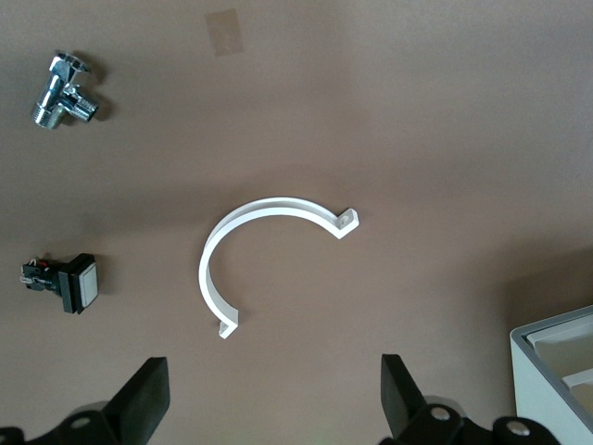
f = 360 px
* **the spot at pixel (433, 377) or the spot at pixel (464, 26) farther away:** the spot at pixel (433, 377)
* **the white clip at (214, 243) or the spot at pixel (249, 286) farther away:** the spot at pixel (249, 286)
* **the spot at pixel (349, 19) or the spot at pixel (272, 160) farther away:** the spot at pixel (272, 160)
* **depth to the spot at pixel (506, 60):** 31 cm
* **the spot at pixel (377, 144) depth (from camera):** 33 cm
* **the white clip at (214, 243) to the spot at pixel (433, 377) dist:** 37 cm
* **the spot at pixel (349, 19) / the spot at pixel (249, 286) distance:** 27 cm
